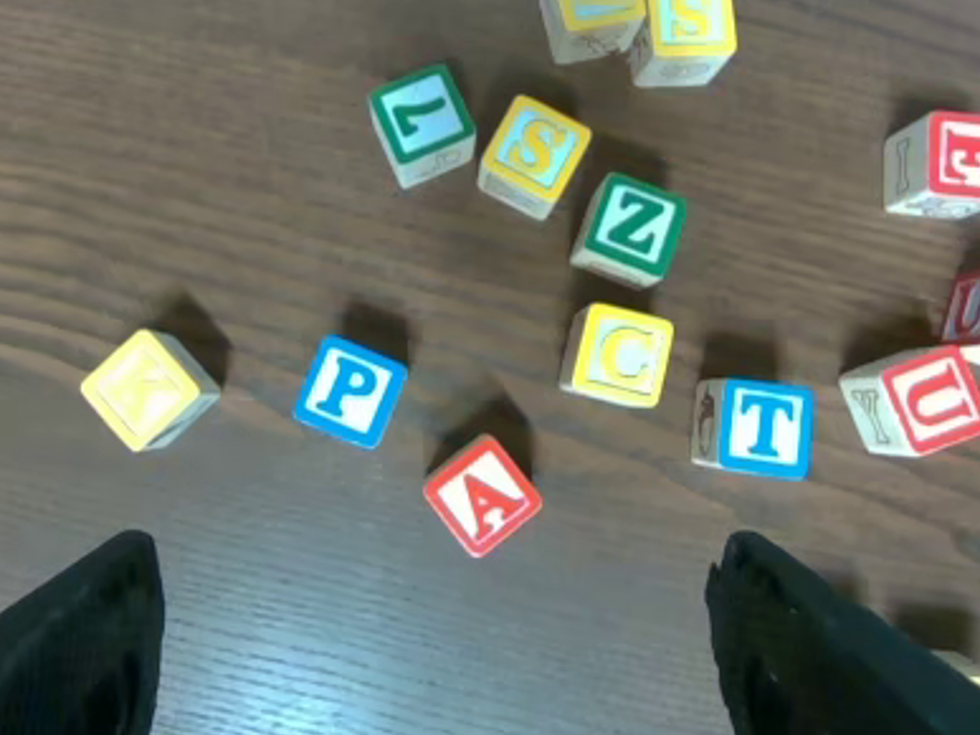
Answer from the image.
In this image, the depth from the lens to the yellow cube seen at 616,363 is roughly 0.28 m.
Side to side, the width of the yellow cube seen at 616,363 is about 0.03 m.
